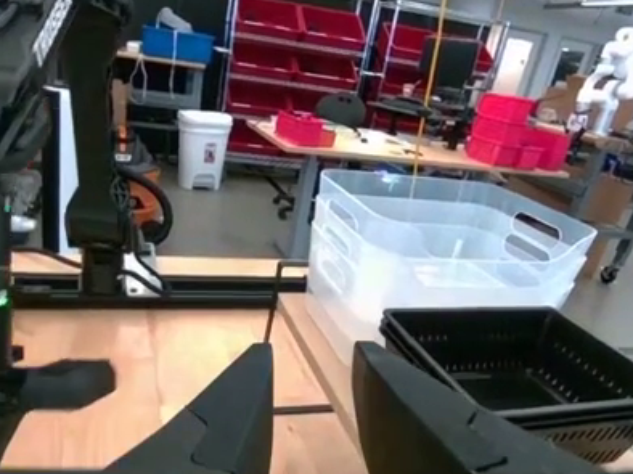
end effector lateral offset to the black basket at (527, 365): Right 19.2 cm
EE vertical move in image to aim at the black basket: Down
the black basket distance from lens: 39.2 cm
